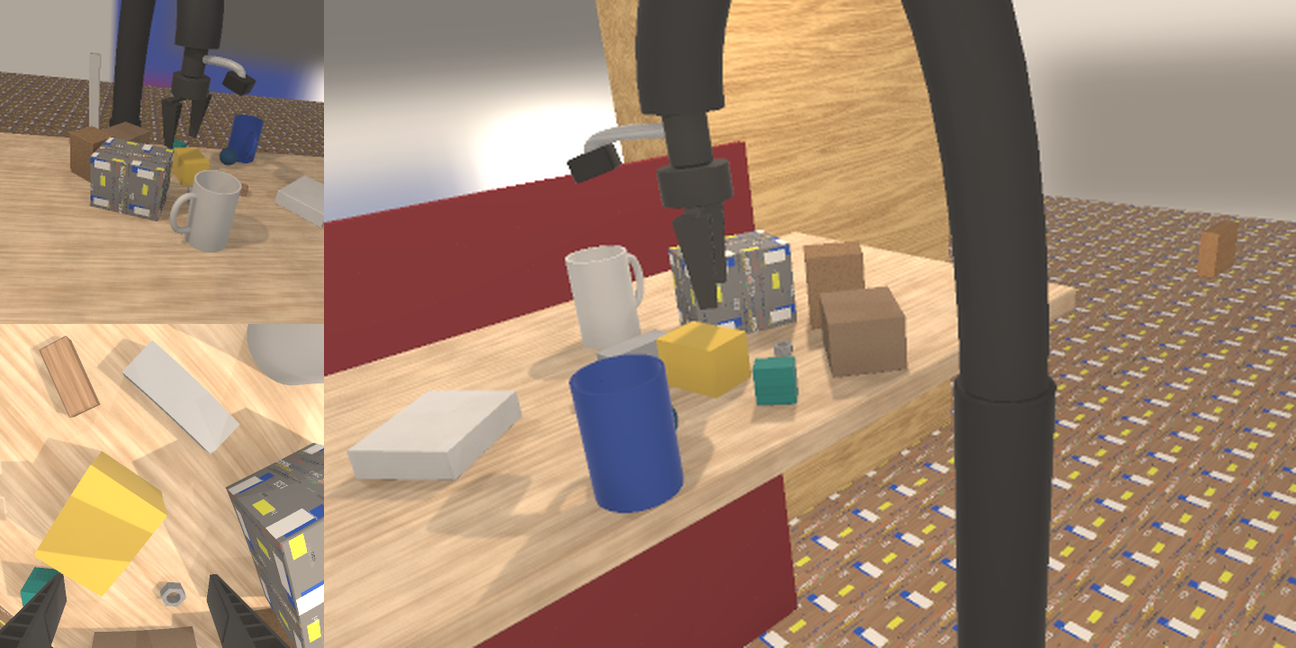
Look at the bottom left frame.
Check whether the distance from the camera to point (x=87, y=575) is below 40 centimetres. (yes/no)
yes
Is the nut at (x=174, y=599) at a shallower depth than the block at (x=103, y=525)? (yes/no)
no
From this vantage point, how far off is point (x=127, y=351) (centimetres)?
It's about 19.3 centimetres away.
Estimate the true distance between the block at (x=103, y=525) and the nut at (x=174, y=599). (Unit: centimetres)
About 11.6 centimetres.
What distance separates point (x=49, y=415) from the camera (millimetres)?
The camera is 201 millimetres from point (x=49, y=415).
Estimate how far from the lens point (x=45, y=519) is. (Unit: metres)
Around 0.223 metres.
